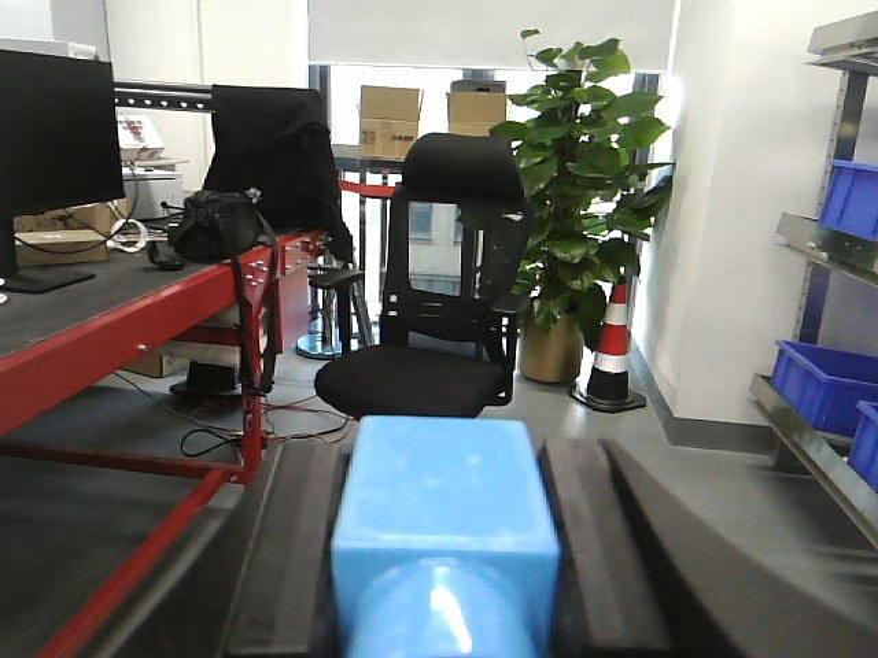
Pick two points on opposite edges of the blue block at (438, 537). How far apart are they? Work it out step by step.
Physical size ≈ 2.7 cm
Opposite edges: (334, 537), (556, 537)
Apparent size = 556 - 334 = 222 px
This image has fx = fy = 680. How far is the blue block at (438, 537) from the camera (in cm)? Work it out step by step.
Distance from the camera = focal length * physical size / apparent size = 680 * 2.7 / 222 = 8.3 cm
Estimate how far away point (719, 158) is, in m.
2.142
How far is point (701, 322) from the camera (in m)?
2.271
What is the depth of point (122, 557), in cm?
176.3
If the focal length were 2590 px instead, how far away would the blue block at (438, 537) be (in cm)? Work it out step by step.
Distance from the camera = focal length * physical size / apparent size = 2590 * 2.7 / 222 = 31.5 cm
